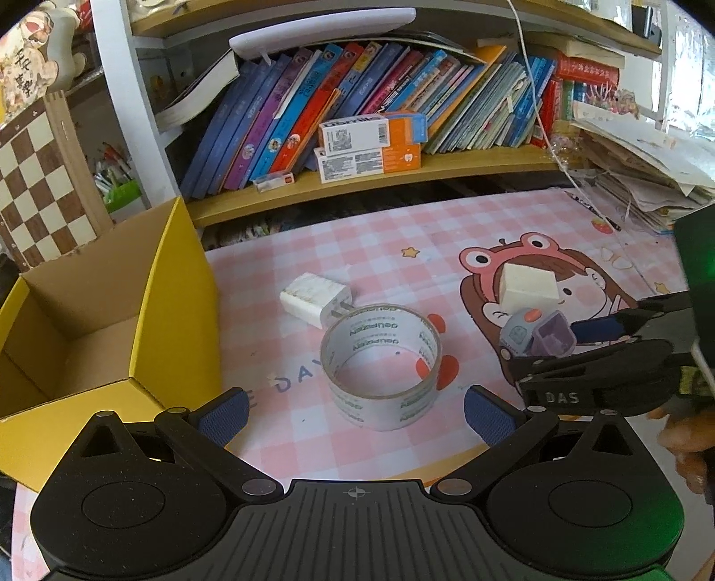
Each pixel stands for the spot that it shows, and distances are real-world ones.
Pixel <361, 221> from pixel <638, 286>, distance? 365 millimetres.
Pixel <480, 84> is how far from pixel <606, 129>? 213 millimetres.
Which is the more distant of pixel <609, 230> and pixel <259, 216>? Pixel <259, 216>.
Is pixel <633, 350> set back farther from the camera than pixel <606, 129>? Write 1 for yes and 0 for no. 0
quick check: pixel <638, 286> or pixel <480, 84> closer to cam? Pixel <638, 286>.
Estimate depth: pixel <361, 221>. 427 millimetres.
